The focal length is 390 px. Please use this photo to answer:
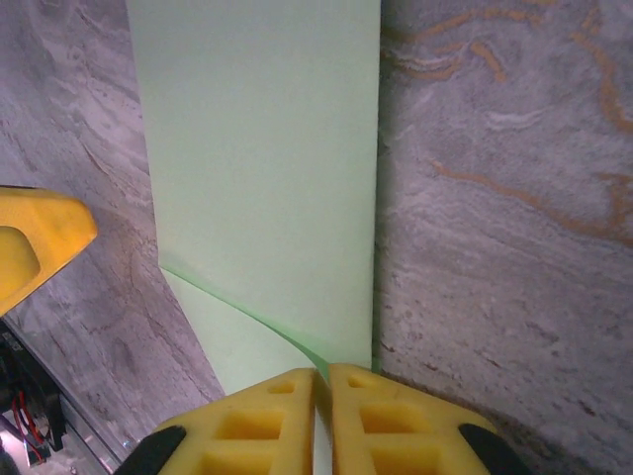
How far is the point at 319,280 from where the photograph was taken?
0.328 ft

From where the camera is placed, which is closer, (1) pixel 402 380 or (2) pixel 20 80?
(1) pixel 402 380

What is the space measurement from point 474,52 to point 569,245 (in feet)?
0.120

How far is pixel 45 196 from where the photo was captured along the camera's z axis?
145 mm

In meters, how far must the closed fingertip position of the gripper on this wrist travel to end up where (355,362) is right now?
0.010

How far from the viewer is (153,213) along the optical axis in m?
0.150

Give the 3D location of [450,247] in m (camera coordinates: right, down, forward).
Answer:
(0.027, 0.002, 0.077)

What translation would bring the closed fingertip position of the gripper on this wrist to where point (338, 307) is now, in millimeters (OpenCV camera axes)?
(4, -18, 4)

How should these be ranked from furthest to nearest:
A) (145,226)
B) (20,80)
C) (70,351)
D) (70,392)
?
1. (70,392)
2. (70,351)
3. (20,80)
4. (145,226)

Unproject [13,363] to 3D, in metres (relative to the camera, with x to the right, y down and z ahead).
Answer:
(-0.285, 0.118, 0.358)

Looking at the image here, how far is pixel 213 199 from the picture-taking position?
122 mm

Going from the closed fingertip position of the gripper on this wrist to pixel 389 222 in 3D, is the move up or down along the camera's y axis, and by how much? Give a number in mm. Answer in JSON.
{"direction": "up", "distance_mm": 39}

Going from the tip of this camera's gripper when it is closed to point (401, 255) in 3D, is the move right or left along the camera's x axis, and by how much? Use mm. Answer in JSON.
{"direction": "right", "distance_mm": 17}

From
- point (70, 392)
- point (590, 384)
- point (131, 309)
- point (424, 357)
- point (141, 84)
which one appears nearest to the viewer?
point (590, 384)

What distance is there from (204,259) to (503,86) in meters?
0.103

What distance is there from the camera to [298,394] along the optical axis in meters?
0.076

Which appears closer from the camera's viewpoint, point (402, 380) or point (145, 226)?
point (402, 380)

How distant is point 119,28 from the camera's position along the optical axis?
0.136 m

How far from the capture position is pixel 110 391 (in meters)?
0.233

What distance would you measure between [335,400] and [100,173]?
155 mm

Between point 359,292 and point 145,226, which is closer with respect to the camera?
point 359,292

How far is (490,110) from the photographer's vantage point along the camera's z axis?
6.7cm

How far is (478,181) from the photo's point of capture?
7.1 cm

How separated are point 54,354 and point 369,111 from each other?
0.329 m

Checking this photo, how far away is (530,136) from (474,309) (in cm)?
3.4

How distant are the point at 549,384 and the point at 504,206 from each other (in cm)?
3.4

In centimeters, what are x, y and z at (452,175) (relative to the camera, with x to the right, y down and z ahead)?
(2.6, -1.2, 7.4)
